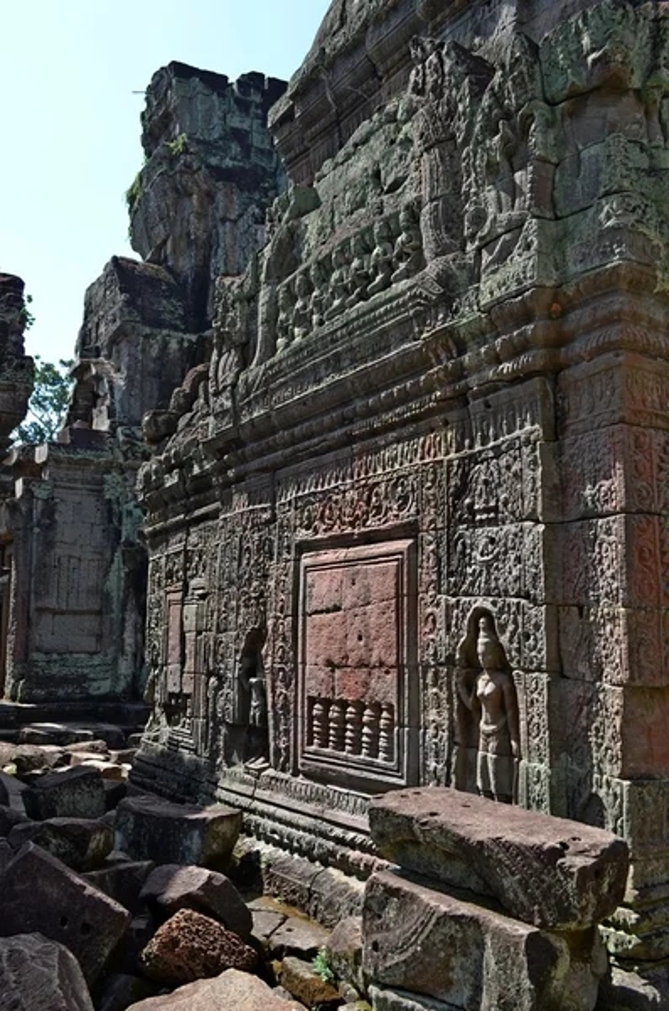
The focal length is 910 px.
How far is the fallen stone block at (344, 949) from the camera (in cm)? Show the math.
Edges: (355, 916), (358, 990)
Real size ≈ 37.0 cm
Size in pixels = √((358 - 355)² + (990 - 916)²) = 74 px
Depth = focal length · real size / size in pixels = 910 · 37.0 / 74 = 455.0 cm
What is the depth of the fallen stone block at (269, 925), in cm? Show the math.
Edges: (280, 908), (255, 941)
Real size ≈ 24.6 cm
Size in pixels = √((280 - 255)² + (941 - 908)²) = 41 px
Depth = focal length · real size / size in pixels = 910 · 24.6 / 41 = 546.0 cm
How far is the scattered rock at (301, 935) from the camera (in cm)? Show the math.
Edges: (269, 938), (327, 938)
Real size ≈ 31.9 cm
Size in pixels = 327 - 269 = 58 px
Depth = focal length · real size / size in pixels = 910 · 31.9 / 58 = 500.5 cm
